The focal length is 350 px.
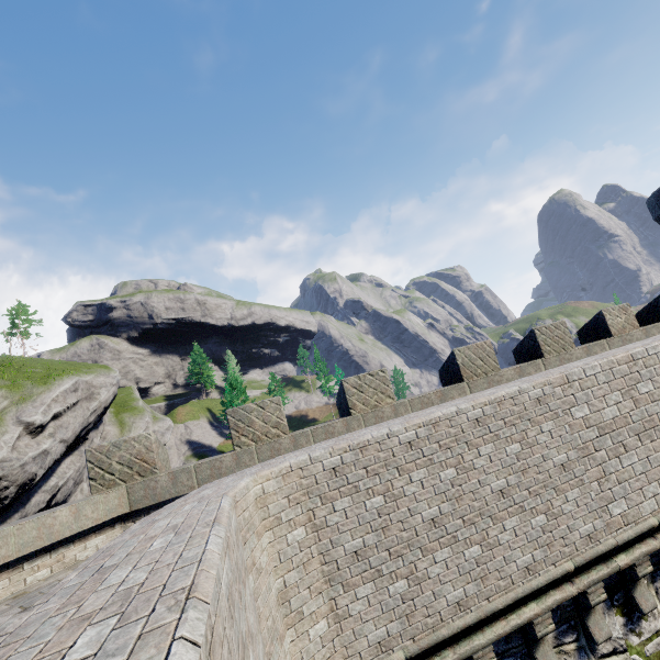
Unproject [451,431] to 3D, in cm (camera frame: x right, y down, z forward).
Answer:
(175, 146, 499)

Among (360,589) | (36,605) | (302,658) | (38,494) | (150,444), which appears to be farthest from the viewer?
(38,494)

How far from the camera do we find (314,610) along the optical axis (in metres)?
4.01

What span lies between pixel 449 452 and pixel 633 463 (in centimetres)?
326

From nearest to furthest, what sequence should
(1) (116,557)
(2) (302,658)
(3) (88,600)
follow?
(3) (88,600) → (1) (116,557) → (2) (302,658)

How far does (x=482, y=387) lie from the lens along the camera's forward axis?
975 centimetres

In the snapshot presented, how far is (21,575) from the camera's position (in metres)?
5.87

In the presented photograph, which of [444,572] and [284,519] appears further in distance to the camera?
[444,572]

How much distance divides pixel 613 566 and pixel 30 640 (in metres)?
6.95

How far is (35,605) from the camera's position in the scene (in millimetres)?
1821

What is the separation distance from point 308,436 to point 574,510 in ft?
17.5

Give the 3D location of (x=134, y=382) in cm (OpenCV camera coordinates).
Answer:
(-4054, 1116, 7359)

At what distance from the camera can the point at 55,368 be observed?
4092cm

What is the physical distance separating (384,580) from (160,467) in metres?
5.94

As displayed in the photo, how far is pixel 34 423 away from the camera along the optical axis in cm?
3294

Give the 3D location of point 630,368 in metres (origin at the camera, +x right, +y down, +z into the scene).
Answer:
(5.22, 0.68, 5.99)

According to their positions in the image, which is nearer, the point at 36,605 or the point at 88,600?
the point at 88,600

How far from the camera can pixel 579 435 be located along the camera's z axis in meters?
5.44

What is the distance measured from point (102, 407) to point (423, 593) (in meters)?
47.8

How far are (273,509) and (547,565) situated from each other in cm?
394

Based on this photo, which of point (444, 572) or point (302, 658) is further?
point (444, 572)

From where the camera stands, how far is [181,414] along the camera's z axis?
6397cm

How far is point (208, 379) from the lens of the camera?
74.0 metres
